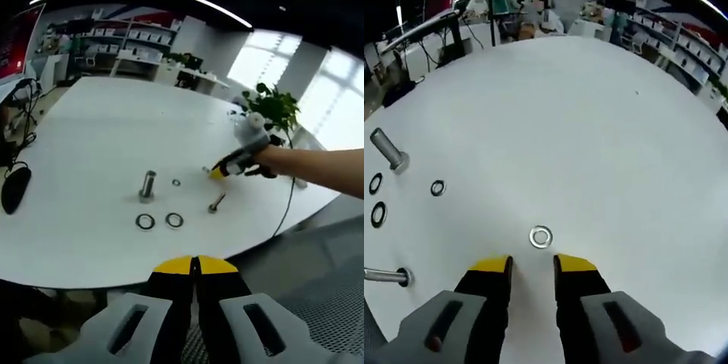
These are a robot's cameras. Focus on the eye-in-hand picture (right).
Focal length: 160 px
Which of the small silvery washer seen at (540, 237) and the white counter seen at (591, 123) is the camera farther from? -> the white counter
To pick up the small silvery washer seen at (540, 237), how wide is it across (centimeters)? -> around 2.1 cm
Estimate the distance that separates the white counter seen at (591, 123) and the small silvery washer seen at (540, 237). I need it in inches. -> around 6.8 in
